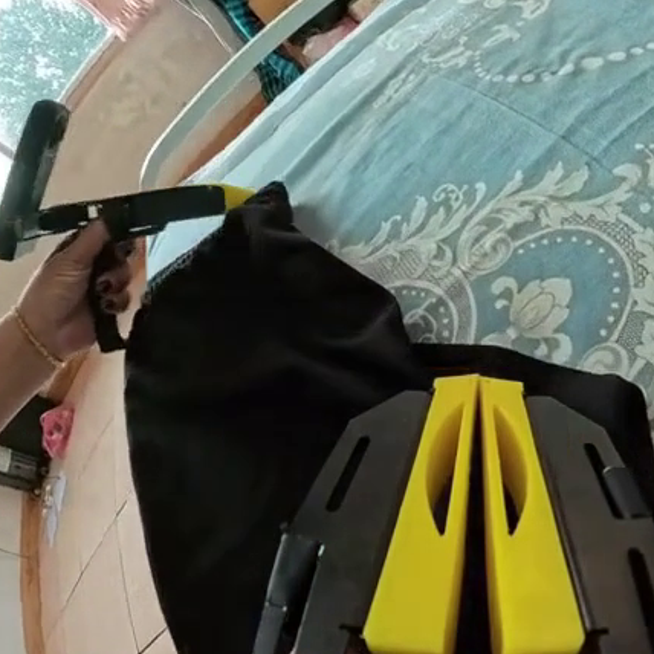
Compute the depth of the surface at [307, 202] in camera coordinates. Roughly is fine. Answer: Approximately 36 cm.
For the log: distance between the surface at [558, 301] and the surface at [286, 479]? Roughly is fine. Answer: 16 cm
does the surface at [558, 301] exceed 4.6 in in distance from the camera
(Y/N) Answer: Y
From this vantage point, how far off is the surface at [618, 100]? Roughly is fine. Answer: I'd say 20 cm.
